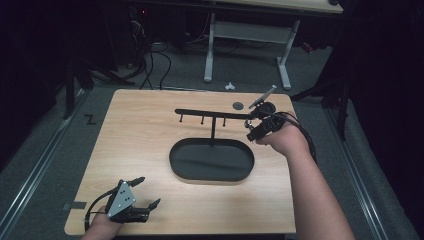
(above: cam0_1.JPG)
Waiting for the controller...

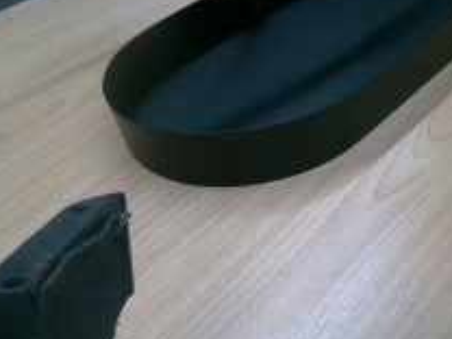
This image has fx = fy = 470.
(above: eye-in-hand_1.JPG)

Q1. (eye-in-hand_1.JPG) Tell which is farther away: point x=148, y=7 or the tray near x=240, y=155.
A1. Point x=148, y=7

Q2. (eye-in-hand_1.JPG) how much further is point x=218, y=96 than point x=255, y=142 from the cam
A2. 7.8 cm

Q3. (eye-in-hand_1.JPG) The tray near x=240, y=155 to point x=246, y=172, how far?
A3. 1.0 cm

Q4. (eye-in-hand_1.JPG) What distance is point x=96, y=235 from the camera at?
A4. 8.2 cm

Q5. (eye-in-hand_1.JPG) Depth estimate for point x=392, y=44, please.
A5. 28.9 cm

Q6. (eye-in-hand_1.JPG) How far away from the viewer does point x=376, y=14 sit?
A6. 32.6 cm

